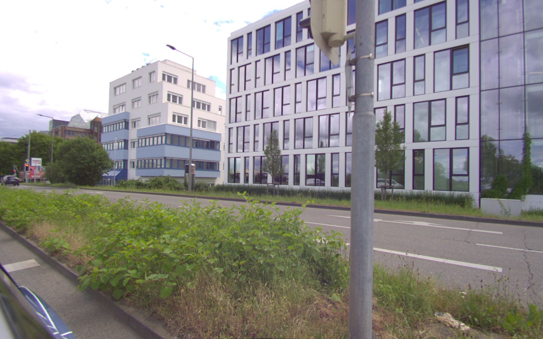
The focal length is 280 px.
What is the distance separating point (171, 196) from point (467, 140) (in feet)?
68.5

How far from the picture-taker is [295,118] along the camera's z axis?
2809 centimetres

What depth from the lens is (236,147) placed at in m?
33.2

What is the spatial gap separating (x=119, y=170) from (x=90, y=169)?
20.2 metres

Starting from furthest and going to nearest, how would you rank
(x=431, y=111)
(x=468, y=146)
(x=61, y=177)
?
(x=61, y=177) > (x=431, y=111) > (x=468, y=146)

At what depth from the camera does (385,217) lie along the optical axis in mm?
9718

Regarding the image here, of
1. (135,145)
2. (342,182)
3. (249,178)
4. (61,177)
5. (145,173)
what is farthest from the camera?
(135,145)

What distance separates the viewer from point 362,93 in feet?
7.65

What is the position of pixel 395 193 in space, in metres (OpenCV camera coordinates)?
(9.86, 1.86, 21.66)

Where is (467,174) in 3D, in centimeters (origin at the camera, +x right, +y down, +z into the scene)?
(1373, 41, 1931)

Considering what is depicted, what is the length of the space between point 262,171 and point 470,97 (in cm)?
1625

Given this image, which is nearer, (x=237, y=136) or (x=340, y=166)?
(x=340, y=166)

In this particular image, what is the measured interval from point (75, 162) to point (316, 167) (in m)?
28.4

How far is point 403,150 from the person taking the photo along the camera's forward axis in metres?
18.1

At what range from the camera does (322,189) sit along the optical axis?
1019 inches

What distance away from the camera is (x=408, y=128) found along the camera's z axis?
2158 centimetres

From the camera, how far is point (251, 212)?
11.2 m

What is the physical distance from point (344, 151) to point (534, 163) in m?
12.4

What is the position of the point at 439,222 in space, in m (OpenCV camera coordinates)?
(5.33, 1.64, 8.74)

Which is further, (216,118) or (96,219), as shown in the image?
(216,118)

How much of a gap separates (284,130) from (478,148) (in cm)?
1633

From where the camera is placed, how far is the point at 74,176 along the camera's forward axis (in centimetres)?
3310

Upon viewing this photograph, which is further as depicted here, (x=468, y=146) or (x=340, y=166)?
(x=340, y=166)
